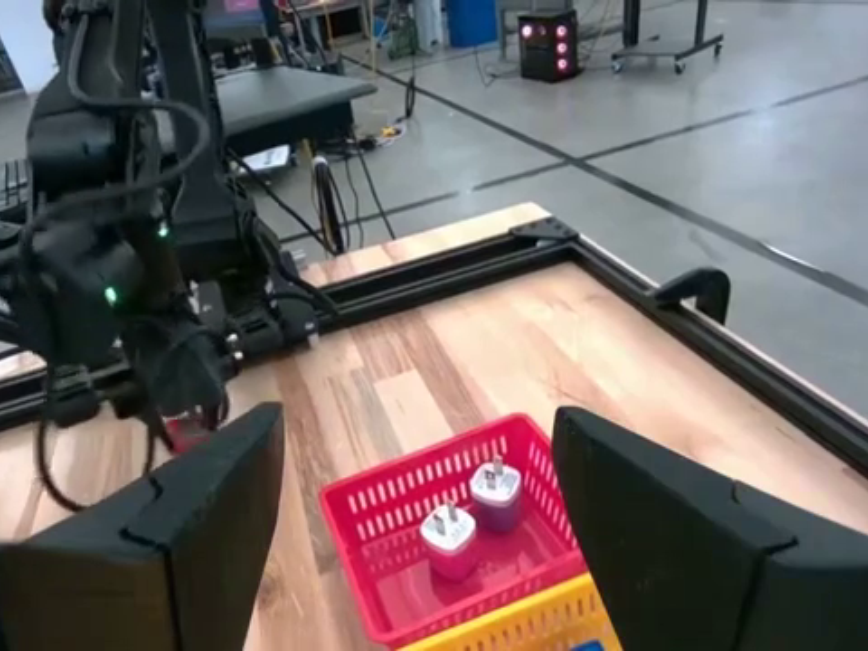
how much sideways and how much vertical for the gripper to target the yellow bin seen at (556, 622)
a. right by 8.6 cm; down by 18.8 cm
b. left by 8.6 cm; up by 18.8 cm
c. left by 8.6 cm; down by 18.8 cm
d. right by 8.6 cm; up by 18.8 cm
a.
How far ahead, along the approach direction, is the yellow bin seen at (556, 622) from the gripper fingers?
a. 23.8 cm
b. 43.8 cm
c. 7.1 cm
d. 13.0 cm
d.
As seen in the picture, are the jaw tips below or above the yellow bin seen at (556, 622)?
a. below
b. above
b.
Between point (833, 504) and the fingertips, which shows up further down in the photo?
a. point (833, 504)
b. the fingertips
a.
